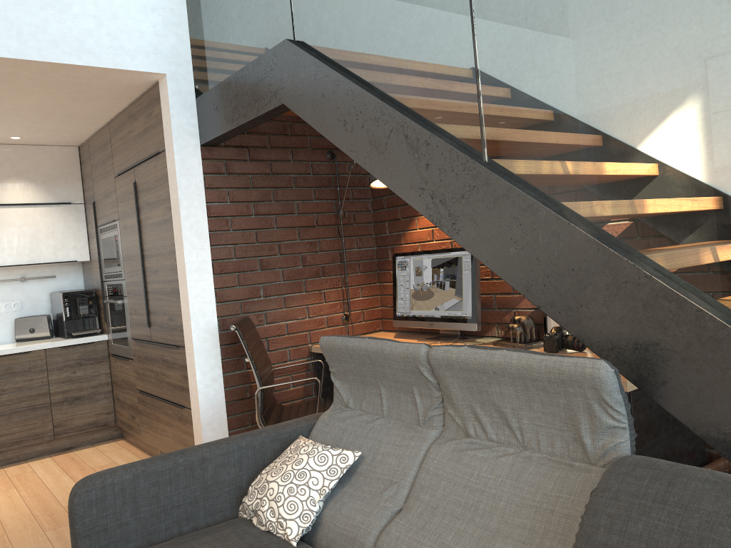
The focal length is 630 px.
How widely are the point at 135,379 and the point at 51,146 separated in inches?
81.2

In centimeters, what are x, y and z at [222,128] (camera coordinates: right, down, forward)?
(-77, -78, 339)

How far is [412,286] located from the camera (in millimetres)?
3848

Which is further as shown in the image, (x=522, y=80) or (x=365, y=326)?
(x=365, y=326)

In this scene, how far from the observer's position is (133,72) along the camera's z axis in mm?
3462

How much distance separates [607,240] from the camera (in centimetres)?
168

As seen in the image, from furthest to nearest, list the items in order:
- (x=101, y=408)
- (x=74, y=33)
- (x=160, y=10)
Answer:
(x=101, y=408) → (x=160, y=10) → (x=74, y=33)

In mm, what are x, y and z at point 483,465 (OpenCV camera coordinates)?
(337, 547, 1805)

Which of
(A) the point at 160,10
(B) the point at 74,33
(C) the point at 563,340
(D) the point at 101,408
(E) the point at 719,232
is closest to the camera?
(E) the point at 719,232

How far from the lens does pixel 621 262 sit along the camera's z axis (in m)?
1.61

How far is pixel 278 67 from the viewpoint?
2.86 meters

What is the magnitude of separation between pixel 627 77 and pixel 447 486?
48.1 inches

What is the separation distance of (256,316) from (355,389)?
1533 mm

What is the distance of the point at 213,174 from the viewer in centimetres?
370

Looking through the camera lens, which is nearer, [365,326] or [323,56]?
[323,56]

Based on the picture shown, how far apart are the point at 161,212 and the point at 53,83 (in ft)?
2.98

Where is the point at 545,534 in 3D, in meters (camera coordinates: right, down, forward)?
(0.44, 0.64, 1.55)

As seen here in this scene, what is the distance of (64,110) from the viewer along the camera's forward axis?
4106 millimetres

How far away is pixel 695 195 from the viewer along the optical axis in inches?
58.7

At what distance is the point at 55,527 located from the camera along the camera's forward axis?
3.36m

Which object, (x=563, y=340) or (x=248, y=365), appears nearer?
(x=563, y=340)

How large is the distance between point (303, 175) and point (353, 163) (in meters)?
0.41

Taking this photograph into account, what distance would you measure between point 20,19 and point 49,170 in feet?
7.12
